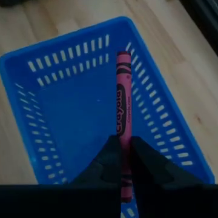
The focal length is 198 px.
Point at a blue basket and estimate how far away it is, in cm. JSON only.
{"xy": [65, 115], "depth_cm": 19.7}
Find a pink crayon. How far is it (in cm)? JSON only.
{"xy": [123, 100], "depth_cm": 10.3}
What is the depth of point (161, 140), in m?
0.181
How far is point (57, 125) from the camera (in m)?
0.194
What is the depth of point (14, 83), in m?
0.152
